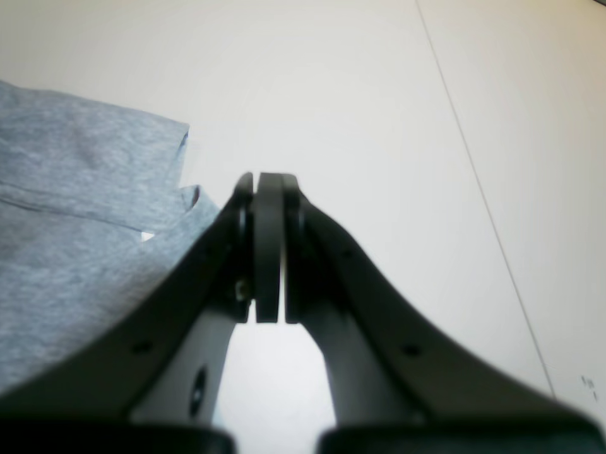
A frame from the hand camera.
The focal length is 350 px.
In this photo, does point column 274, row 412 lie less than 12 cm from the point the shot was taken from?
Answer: no
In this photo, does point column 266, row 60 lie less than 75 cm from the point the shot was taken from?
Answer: yes
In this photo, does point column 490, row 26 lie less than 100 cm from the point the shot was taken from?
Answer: yes
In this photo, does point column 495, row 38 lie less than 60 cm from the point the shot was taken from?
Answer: yes
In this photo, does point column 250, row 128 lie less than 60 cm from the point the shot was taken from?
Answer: yes
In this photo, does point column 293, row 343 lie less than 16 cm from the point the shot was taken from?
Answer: no
